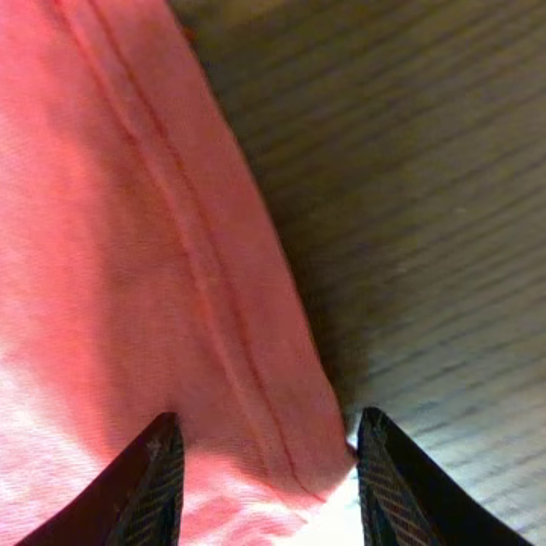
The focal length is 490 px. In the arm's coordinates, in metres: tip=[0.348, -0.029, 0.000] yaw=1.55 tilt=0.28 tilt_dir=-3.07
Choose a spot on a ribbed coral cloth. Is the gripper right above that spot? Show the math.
Ribbed coral cloth: at (40, 290)
Spot straight below the gripper: (267, 434)
Offset right in the image ≈ -0.048 m
Offset up in the image ≈ 0.029 m
Image right, in the arm's axes = (cos(yaw), sin(yaw)) = (cos(1.55), sin(1.55)) = (0.021, 1.000)
Image up, in the arm's axes = (-sin(yaw), cos(yaw)) = (-1.000, 0.021)
Move = offset right · image right + offset up · image up = -0.048 · (0.021, 1.000) + 0.029 · (-1.000, 0.021) = (-0.030, -0.047) m
New position = tip + move = (0.348, -0.029) + (-0.030, -0.047) = (0.318, -0.076) m
Distance to move = √((-0.030)² + (-0.047)²) = 0.056 m
Lined up (within 0.02 m)? 0.056 ≥ 0.02, so no
